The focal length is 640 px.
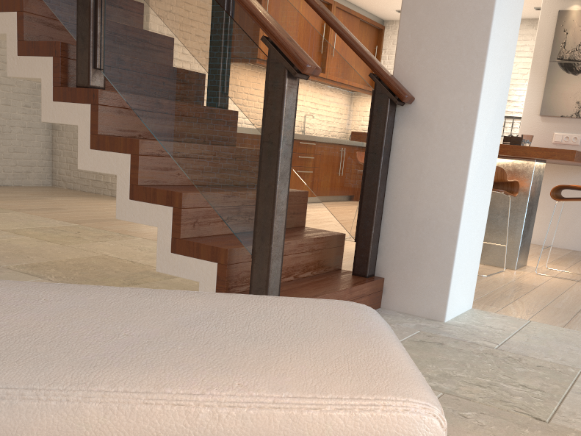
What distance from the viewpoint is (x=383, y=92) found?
10.3ft

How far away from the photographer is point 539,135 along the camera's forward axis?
22.4 feet

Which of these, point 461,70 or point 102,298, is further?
point 461,70

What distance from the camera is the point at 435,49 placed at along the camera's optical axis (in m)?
3.10

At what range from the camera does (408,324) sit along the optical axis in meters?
3.00

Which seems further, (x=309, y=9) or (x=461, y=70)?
(x=309, y=9)

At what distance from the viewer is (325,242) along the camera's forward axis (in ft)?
10.5

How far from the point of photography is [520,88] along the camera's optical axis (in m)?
9.57

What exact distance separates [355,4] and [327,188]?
278 inches

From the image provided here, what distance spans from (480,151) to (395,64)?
0.58 meters

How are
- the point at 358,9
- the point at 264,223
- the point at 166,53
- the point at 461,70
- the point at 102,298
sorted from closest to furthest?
the point at 102,298 < the point at 264,223 < the point at 166,53 < the point at 461,70 < the point at 358,9

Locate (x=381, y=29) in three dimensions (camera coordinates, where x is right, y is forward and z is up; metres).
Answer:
(1.44, 10.65, 2.93)

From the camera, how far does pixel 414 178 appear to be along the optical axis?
317 cm

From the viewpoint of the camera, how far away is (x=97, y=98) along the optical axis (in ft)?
9.43

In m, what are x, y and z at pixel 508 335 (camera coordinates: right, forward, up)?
(1.03, 2.96, -0.55)

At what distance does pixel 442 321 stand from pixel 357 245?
0.57 meters

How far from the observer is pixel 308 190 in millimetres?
9067

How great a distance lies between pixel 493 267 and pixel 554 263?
878mm

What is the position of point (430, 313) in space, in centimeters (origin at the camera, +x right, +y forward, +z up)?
(69, 314, -47)

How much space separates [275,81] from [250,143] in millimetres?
253

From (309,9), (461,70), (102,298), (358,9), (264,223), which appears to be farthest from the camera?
(358,9)

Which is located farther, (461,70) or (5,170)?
(5,170)

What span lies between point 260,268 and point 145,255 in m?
1.83
